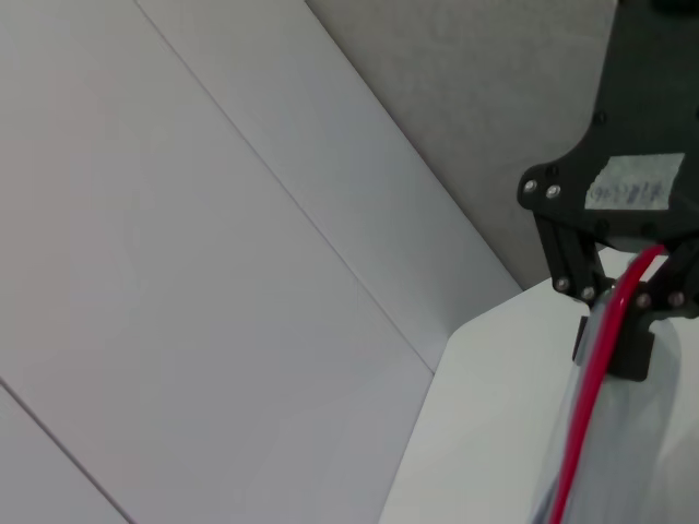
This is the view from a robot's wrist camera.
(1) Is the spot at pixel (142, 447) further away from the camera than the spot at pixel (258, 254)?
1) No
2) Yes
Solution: 1
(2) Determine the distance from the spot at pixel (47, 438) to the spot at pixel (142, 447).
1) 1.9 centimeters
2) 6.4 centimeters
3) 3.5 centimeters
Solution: 2
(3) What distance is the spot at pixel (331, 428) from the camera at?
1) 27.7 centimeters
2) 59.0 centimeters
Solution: 2
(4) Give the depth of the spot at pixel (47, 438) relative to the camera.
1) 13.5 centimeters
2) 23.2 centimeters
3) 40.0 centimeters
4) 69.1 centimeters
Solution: 3
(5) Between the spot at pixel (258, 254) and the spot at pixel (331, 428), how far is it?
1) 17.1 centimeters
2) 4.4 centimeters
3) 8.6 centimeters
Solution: 1
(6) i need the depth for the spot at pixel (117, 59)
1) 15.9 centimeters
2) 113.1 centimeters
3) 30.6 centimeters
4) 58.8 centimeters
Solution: 4
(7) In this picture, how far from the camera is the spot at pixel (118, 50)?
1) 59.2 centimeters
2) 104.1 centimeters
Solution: 1
